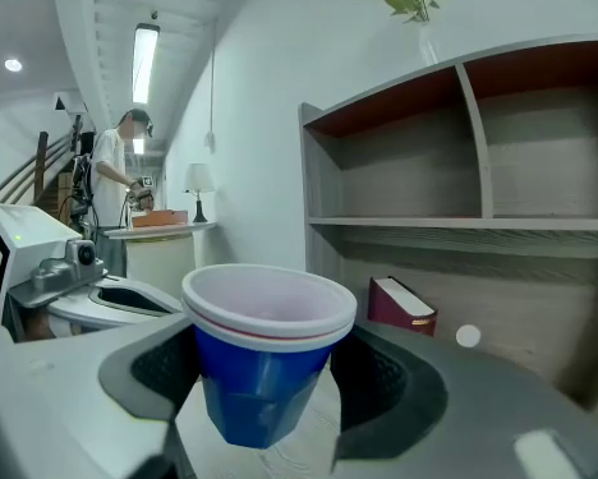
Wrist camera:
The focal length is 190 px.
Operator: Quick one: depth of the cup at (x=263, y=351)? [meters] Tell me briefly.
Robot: The distance from the camera to the cup at (x=263, y=351) is 0.070 m.
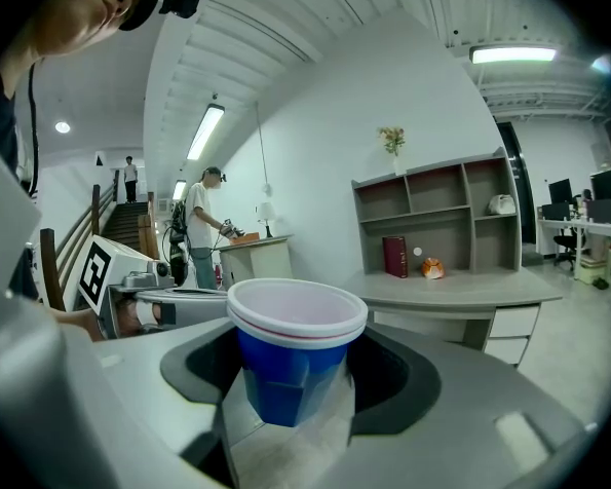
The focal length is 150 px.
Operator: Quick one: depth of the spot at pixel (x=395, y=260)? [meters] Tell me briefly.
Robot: The distance from the camera to the spot at pixel (x=395, y=260) is 0.807 m.
